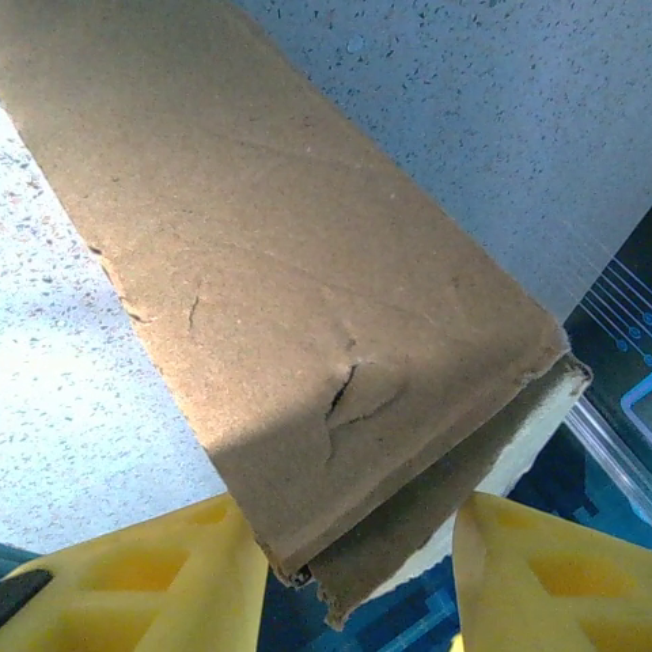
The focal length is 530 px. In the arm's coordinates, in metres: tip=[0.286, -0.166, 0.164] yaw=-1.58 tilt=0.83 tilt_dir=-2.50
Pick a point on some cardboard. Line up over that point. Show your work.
Cardboard: at (332, 336)
Going straight down, the gripper lands at: (68, 49)
Gap right in the picture: about 0.008 m
Gap up in the picture: about 0.032 m (measured parallel to the ground, though from here the point appears below the landing spot)
Picture right, in the arm's axes = (cos(yaw), sin(yaw)) = (cos(-1.58), sin(-1.58)) = (-0.009, -1.000)
Picture up, in the arm's axes = (-sin(yaw), cos(yaw)) = (1.000, -0.009)
Move = gap right * picture right + gap up * picture up = 0.008 * (-0.009, -1.000) + 0.032 * (1.000, -0.009) = (0.032, -0.008) m
New position = tip + move = (0.286, -0.166) + (0.032, -0.008) = (0.318, -0.174) m
Length of the move = sqrt(0.032^2 + (-0.008)^2) = 0.033 m
Lined up before moving (within 0.02 m)? 0.033 >= 0.02, so no
